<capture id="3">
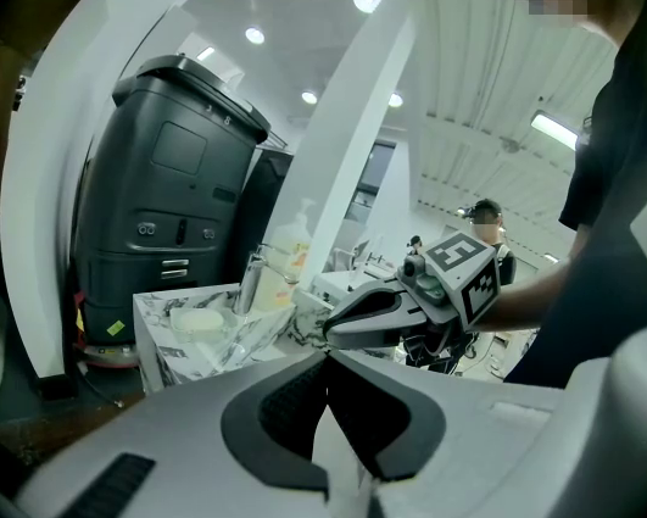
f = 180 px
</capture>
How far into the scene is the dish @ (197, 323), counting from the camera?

The camera is 0.297 m from the dish @ (197, 323).

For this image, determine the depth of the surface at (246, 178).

It's 0.982 m away.

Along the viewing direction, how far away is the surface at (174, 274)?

Maybe 0.551 m.

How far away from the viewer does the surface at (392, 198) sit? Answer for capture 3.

Close to 5.265 m.

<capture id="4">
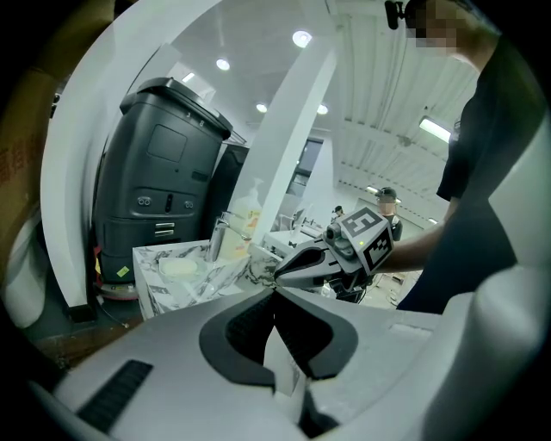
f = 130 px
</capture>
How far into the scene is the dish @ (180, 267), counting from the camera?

Around 0.290 m.

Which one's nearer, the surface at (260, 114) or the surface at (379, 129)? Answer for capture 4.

The surface at (379, 129) is in front.

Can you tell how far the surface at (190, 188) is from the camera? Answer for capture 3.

That's 0.496 m.

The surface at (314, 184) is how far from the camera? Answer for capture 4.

Estimated at 5.506 m.

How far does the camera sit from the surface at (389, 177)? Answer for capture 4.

Maybe 2.811 m.

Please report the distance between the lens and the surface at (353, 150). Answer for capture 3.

Roughly 0.666 m.

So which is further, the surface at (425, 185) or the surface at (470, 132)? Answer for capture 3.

I think the surface at (425, 185).

